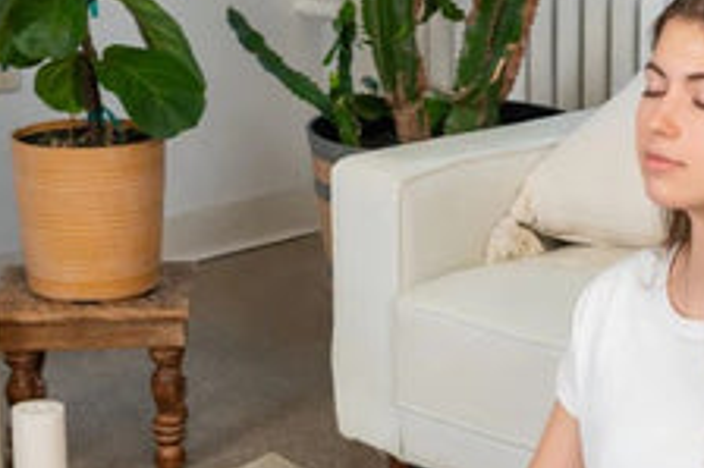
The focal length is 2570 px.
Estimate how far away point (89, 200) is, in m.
3.480
